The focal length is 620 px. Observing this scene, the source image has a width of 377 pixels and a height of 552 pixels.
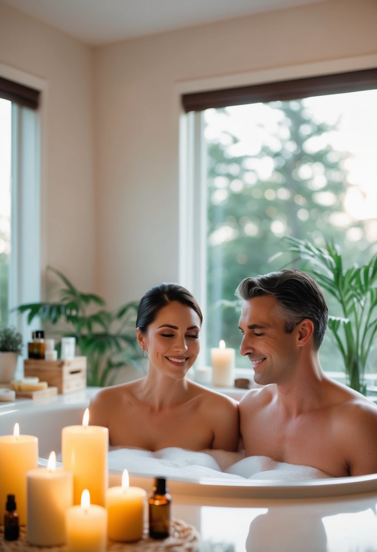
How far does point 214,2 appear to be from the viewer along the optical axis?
3.13 meters

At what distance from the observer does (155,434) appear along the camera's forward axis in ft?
7.55

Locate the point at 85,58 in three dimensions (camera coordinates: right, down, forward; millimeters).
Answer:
(-623, -1322, 3756)

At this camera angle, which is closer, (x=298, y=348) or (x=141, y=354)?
(x=298, y=348)

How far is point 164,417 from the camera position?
91.3 inches

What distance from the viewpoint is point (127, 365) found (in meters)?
3.62

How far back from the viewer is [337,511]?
138cm

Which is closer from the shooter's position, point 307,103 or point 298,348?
point 298,348

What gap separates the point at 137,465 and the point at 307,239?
6.02 ft

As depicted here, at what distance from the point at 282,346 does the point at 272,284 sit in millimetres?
194

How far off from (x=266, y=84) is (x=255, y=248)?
91 cm

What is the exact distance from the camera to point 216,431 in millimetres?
2266

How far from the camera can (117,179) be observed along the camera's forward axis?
3764 mm

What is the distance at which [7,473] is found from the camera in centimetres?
123

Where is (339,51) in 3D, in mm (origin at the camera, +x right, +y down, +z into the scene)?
(757, -1126, 3096)

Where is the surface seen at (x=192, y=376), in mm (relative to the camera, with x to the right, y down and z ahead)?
(20, 551, 3404)

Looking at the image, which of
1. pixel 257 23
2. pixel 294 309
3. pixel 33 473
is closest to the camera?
pixel 33 473

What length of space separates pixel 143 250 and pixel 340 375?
4.35 feet

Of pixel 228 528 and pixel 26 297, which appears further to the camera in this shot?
pixel 26 297

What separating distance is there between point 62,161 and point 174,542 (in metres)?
2.79

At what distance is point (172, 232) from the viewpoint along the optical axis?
3.57 metres

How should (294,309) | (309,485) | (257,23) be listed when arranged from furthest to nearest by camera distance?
(257,23) → (294,309) → (309,485)

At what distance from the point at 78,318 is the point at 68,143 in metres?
1.06
